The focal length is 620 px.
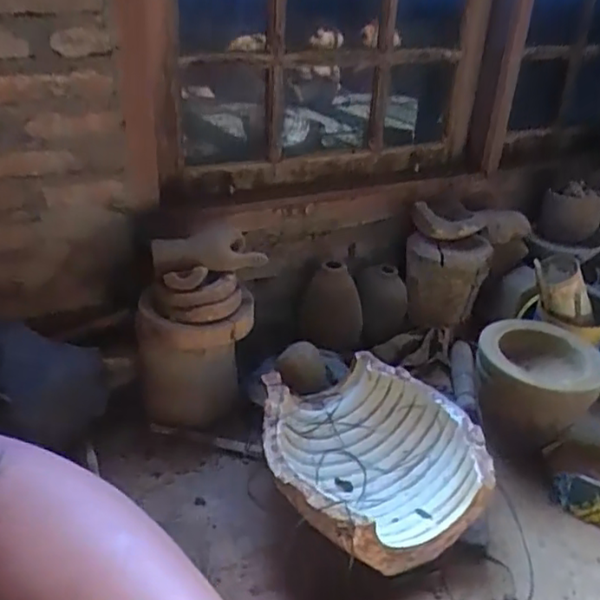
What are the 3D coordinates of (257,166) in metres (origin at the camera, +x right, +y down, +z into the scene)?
(-0.085, -0.272, 1.261)

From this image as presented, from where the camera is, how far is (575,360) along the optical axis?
106.3 centimetres

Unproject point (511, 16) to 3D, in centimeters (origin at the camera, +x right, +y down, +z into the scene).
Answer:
(41.6, -56.0, 122.3)

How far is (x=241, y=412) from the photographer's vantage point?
1.29 meters

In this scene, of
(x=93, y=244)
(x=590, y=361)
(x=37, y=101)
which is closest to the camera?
(x=37, y=101)

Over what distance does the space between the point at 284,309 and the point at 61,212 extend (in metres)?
0.47

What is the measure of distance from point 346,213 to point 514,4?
51.6 cm

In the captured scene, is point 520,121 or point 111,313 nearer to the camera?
point 111,313

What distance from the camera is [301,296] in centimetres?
127.6

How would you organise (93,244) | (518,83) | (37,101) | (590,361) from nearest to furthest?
(37,101), (590,361), (93,244), (518,83)

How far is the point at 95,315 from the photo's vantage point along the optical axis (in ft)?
3.96

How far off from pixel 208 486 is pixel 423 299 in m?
0.60

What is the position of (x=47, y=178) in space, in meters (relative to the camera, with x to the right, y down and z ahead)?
(-0.418, -0.201, 1.027)

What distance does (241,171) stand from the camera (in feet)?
4.18

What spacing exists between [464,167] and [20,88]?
91.3 cm

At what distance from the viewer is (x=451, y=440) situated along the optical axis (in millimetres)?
983

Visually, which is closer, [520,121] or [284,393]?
[284,393]

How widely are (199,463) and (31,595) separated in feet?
2.62

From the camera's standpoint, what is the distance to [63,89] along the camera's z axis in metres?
0.94

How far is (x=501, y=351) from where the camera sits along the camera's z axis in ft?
3.69

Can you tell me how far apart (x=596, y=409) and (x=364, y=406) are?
18.21 inches

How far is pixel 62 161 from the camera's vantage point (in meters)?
1.01

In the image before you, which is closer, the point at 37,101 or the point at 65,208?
the point at 37,101
